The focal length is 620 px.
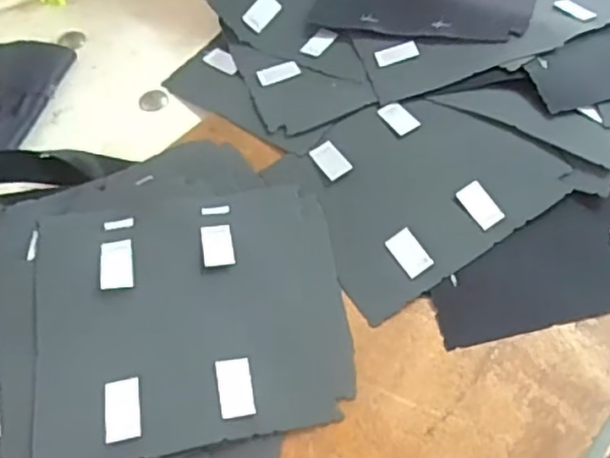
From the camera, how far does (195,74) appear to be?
59.3 cm

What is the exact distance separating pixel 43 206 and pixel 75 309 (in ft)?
0.298

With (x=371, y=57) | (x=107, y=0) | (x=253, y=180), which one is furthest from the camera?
(x=107, y=0)

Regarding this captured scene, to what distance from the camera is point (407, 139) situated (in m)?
0.499

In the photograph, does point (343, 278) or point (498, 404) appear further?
point (343, 278)

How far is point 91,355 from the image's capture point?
422 millimetres

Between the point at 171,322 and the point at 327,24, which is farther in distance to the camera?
the point at 327,24

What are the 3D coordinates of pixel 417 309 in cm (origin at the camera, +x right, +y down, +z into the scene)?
(8.1, 5.7, 43.5)

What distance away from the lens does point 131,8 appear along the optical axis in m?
0.654

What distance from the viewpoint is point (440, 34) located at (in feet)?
1.822

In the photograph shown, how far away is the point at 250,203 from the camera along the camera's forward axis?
0.487 metres

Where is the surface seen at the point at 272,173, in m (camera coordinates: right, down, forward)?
(-0.024, -0.044, 0.509)

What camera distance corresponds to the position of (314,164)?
50.5 cm

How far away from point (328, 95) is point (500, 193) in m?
0.177

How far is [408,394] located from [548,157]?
0.706ft

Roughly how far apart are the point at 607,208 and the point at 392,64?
0.225 meters

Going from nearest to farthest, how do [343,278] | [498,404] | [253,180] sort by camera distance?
[498,404]
[343,278]
[253,180]

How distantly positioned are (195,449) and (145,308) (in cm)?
10.0

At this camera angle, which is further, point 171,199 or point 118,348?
point 171,199

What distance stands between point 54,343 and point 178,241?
3.99 inches

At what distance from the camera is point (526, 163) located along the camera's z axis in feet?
1.528

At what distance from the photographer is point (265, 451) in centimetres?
39.4

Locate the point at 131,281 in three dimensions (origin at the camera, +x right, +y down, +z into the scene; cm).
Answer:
(-11.5, 3.6, 44.8)
